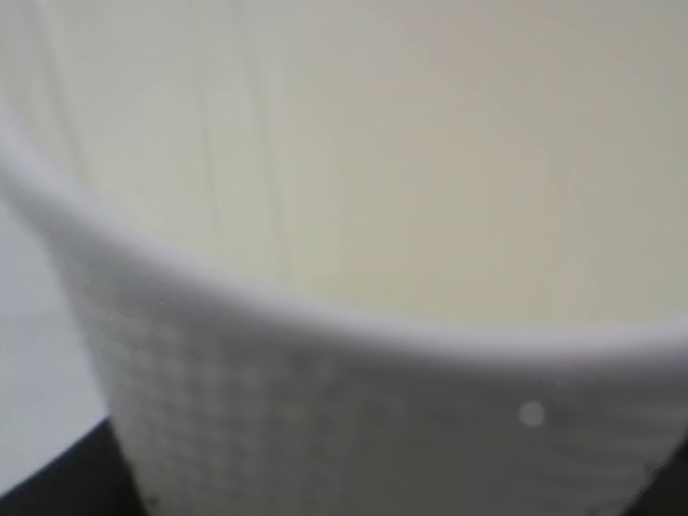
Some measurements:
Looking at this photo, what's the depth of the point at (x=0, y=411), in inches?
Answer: ~13.8 inches.
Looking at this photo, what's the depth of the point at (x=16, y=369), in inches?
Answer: ~14.7 inches.
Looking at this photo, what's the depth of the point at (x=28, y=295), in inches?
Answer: ~16.4 inches.
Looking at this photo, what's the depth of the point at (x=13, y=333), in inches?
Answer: ~15.4 inches.
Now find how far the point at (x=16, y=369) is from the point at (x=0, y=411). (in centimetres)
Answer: ~2.7 centimetres.
